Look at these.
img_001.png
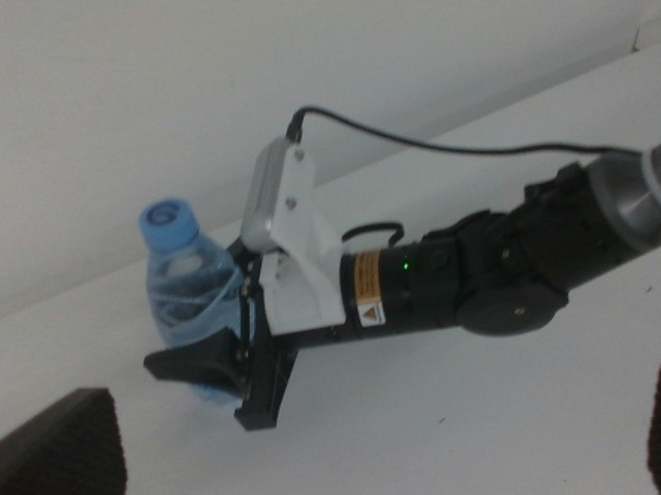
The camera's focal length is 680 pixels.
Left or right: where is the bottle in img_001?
Left
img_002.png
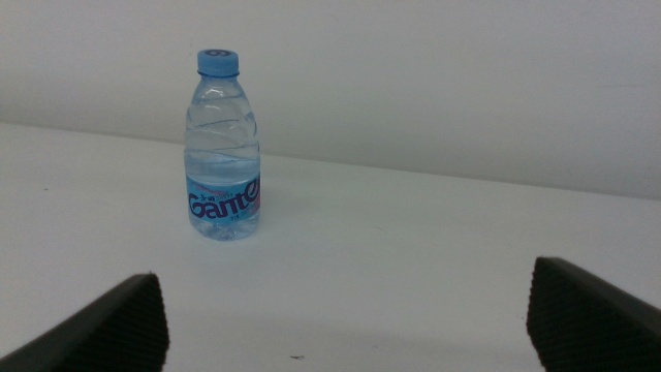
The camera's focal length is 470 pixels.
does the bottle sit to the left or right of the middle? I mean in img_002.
Left
